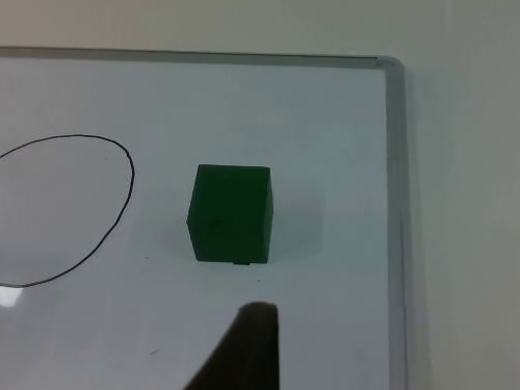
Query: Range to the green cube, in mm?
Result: 404
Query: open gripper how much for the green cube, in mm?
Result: 58
